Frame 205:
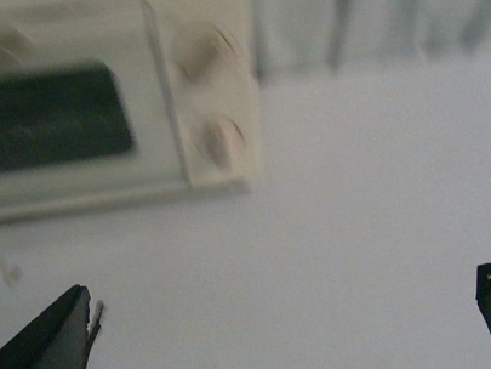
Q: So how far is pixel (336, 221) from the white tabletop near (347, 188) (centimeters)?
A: 3.7
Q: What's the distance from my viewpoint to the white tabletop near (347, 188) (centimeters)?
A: 40.0
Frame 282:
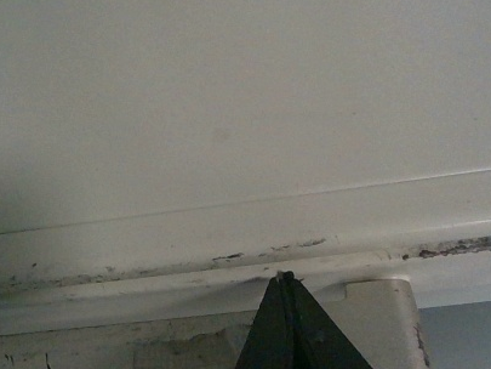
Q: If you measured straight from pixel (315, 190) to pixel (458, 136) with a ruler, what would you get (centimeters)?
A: 3.3
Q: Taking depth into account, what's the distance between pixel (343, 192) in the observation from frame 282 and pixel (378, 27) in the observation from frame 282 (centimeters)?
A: 5.4
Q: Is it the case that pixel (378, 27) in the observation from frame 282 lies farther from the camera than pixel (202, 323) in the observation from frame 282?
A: yes
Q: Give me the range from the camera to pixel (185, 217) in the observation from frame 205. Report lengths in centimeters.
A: 38.4
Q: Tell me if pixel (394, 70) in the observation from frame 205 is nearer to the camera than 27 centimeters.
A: no
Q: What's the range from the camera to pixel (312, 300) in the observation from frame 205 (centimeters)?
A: 33.0
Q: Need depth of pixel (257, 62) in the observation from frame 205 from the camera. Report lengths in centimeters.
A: 53.9
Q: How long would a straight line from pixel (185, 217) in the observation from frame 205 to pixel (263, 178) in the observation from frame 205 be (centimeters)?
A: 7.6
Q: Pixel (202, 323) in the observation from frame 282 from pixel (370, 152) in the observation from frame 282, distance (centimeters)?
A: 5.2
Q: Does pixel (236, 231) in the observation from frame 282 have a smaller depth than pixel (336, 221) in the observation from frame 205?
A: yes
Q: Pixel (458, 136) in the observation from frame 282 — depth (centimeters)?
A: 10.6
